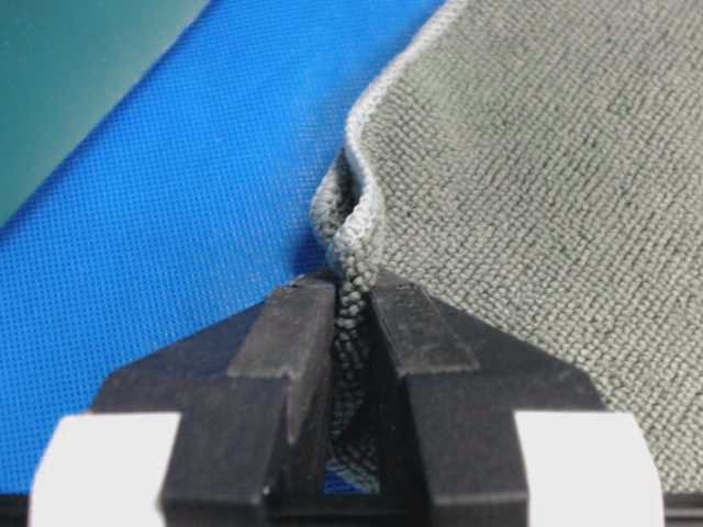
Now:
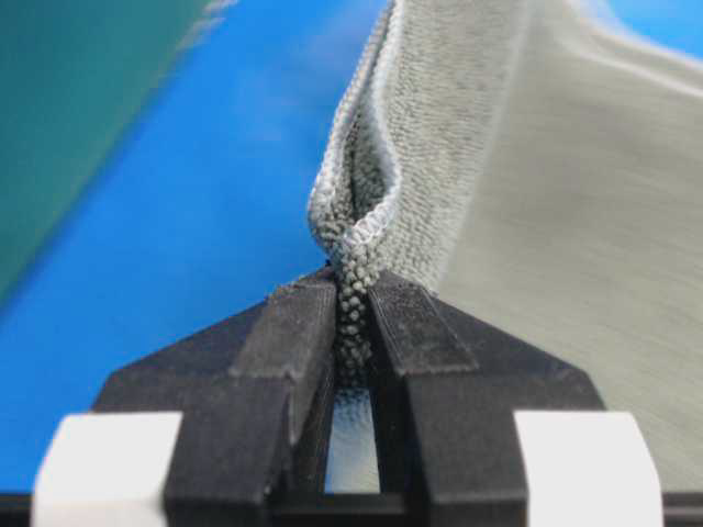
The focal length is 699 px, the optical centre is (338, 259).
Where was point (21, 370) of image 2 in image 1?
out of view
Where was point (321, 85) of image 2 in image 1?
out of view
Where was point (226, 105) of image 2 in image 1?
out of view
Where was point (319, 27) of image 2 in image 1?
out of view
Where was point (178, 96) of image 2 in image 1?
out of view
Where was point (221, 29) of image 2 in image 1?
out of view
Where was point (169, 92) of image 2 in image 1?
out of view
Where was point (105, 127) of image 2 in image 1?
out of view
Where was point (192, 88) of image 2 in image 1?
out of view
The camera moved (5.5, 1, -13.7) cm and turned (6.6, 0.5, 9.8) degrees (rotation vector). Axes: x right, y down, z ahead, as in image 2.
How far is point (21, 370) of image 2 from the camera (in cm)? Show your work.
Same point in image 1: out of view, so can't triangulate
Depth ≈ 25.5 cm
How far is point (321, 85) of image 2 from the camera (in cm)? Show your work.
Same point in image 1: out of view, so can't triangulate
Depth ≈ 29.3 cm
